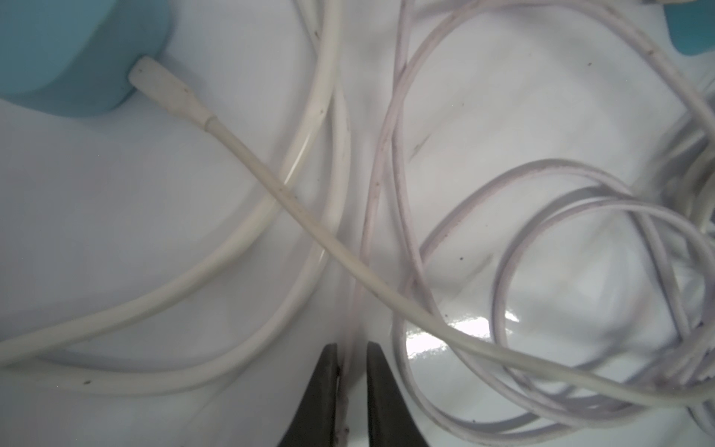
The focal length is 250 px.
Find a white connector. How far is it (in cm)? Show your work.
Position in the image: (152, 79)
Opposite edges: (162, 107), (181, 81)
Span in pixels = sqrt((181 - 162)^2 + (107 - 81)^2) = 32 px
Real span ≈ 1.1 cm
Distance = focal length * real span / span in pixels = 250 * 1.1 / 32 = 8.6 cm
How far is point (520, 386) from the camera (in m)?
0.100
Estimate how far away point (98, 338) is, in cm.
8.7
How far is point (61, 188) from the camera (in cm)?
8.6
